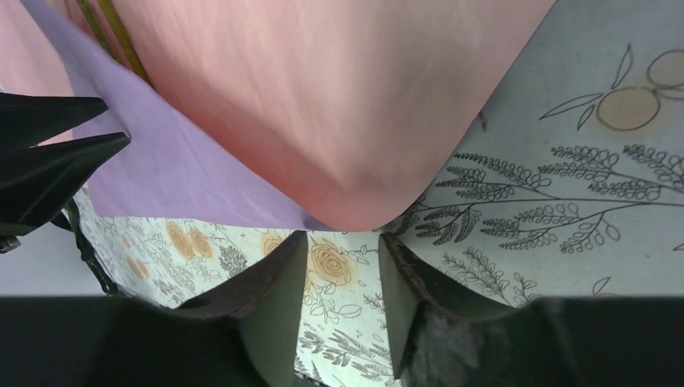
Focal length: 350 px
Query: how far is the pink sheet near (335, 88) in front of gripper along the direction its pointing
Result: 3.0 centimeters
Query: For alignment with the pink sheet near (335, 88), what lateral step should the arm take?
Result: left: 0.3 centimeters
